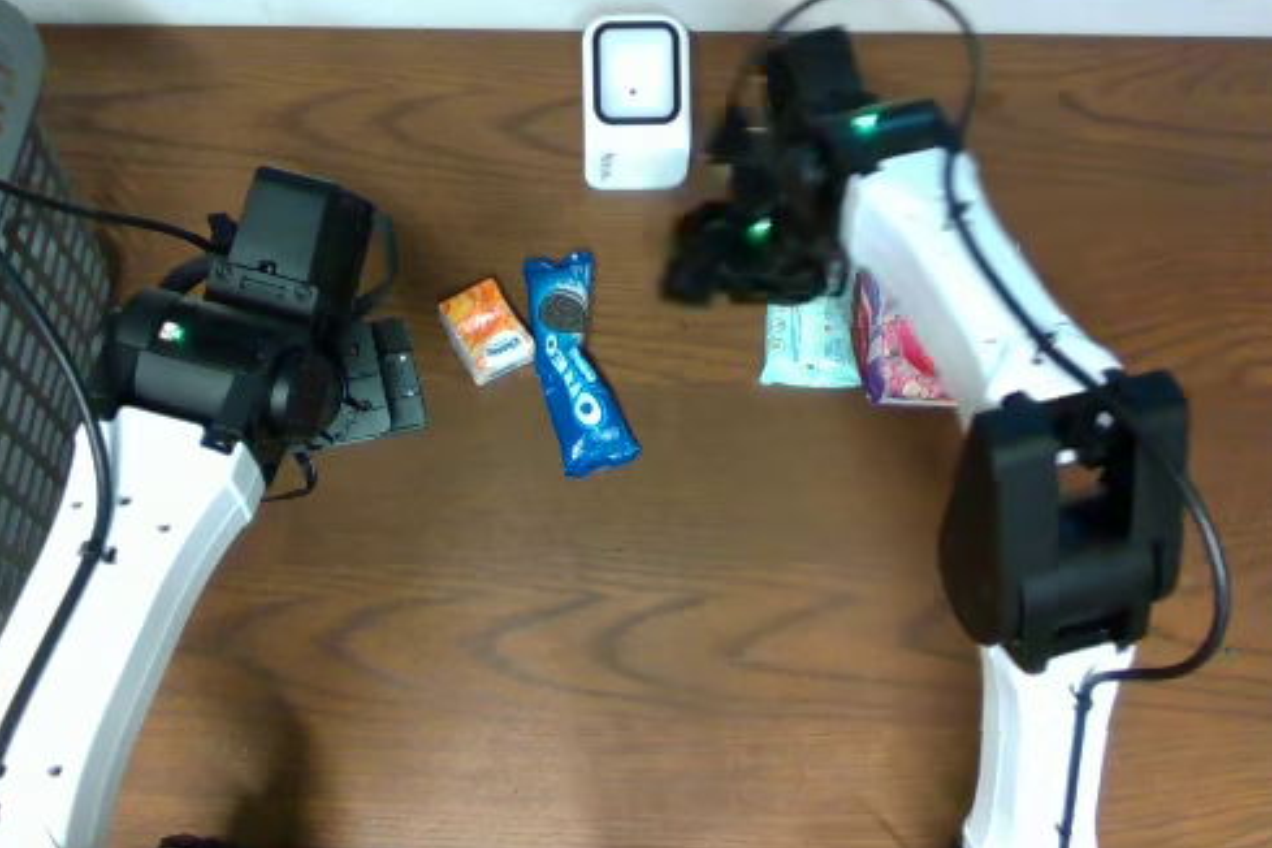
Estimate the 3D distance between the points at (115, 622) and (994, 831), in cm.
49.7
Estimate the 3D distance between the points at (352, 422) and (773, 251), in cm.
30.7
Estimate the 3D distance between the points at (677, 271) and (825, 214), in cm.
20.9
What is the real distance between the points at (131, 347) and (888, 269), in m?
0.386
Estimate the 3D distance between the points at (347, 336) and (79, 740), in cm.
30.0
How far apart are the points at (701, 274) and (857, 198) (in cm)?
18.9
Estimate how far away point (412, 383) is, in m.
0.680
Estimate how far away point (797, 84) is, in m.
0.727
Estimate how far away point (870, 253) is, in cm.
64.7
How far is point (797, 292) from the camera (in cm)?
82.7
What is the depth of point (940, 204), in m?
0.612
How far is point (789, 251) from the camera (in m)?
0.772
